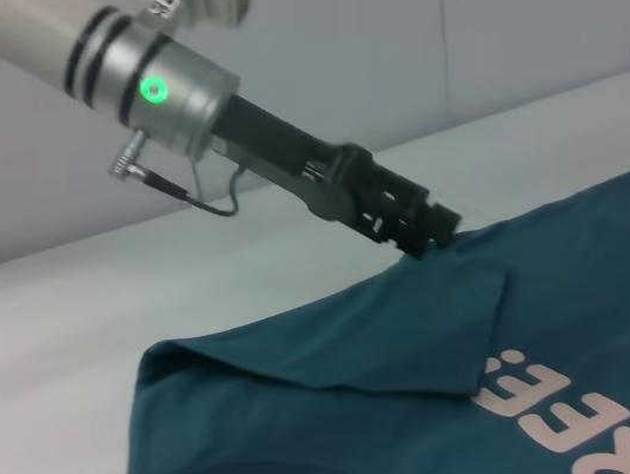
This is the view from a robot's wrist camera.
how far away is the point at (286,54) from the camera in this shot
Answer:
~90.2 cm.
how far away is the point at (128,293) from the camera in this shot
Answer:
~65.2 cm.
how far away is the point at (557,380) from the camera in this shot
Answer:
~41.9 cm.
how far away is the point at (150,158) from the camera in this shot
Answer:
~86.1 cm.
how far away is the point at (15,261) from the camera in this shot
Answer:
~78.7 cm.
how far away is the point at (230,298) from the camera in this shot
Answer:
~60.7 cm.
